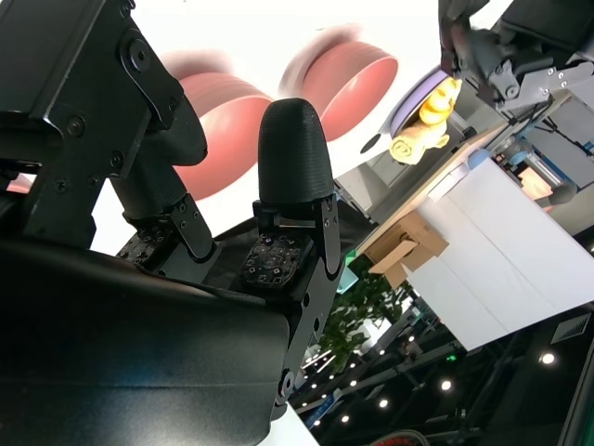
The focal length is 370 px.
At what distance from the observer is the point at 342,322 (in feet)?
12.956

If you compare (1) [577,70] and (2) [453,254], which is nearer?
(1) [577,70]

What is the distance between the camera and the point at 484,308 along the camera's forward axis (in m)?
2.346

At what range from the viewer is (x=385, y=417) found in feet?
14.940

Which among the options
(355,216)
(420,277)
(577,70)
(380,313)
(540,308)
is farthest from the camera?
(380,313)

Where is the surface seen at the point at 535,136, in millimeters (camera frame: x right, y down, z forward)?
(1760, -670, 2705)

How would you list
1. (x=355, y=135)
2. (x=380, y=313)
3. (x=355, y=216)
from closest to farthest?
(x=355, y=135), (x=355, y=216), (x=380, y=313)

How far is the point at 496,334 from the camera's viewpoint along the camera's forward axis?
93.70 inches

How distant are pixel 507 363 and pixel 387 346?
1.397 m

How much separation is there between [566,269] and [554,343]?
1940 mm

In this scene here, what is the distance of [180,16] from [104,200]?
0.169 m

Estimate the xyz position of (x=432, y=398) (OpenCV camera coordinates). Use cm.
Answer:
(161.9, 210.4, 443.7)

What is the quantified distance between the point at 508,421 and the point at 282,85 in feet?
12.668

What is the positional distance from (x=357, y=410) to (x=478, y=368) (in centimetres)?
155.2

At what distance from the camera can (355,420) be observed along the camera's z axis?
4.598m

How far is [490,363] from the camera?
12.941 ft

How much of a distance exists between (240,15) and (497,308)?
8.232 feet

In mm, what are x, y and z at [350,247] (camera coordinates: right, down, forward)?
(162, 69, 1167)

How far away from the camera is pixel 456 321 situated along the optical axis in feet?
8.199

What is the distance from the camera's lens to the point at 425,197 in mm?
2212

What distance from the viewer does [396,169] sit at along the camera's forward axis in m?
2.000

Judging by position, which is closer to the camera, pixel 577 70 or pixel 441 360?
pixel 577 70

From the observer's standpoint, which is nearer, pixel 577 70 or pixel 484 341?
pixel 577 70
